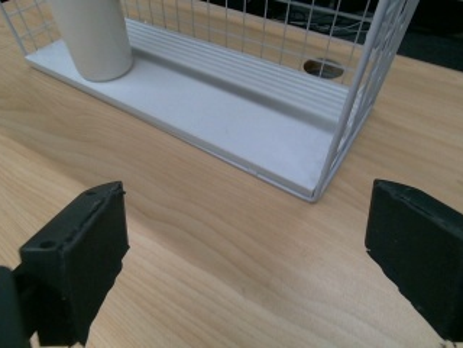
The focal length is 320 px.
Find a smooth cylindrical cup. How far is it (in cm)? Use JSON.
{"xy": [90, 22], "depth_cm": 30.0}
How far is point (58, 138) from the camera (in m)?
0.31
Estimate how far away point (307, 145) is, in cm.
27.9
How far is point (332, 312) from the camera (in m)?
0.21
